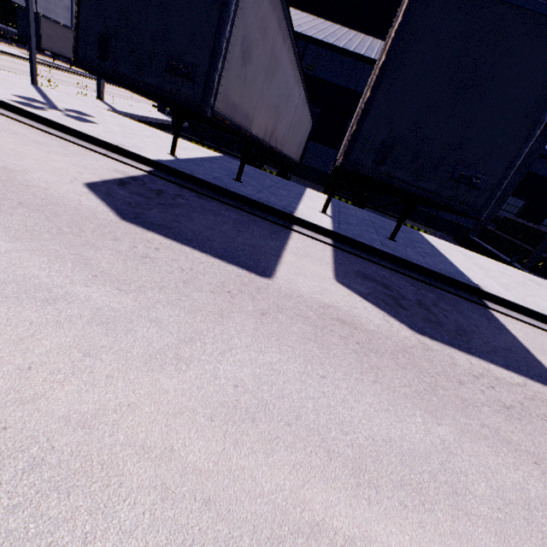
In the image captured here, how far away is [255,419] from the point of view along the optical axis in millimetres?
2191

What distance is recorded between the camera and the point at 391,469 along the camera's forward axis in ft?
7.20

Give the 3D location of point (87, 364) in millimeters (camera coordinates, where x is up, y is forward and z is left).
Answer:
(-708, 2127, 1446)

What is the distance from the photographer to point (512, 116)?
4078mm

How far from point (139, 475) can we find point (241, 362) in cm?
117

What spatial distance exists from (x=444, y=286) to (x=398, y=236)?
2.95 meters

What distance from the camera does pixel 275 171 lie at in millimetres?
22094

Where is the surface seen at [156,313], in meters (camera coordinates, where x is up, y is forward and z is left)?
(-0.41, 2.84, 1.21)

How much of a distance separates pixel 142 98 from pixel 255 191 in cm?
3177

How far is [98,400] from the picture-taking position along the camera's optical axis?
6.33 feet

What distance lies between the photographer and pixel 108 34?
4.52 meters

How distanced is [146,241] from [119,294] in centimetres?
135

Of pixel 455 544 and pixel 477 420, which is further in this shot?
pixel 477 420

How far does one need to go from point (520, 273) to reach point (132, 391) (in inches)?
548

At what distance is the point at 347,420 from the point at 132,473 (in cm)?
173

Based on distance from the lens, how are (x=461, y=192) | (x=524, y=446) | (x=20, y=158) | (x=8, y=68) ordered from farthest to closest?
(x=8, y=68), (x=20, y=158), (x=461, y=192), (x=524, y=446)

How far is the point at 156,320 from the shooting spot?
9.03 feet

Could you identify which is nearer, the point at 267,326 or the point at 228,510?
the point at 228,510

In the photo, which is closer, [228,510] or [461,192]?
[228,510]

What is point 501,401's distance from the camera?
348 cm

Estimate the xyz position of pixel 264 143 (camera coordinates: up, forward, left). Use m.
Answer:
(4.09, 8.58, 0.28)

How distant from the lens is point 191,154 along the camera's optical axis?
32.0 ft

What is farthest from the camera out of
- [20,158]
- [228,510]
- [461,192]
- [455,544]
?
[20,158]
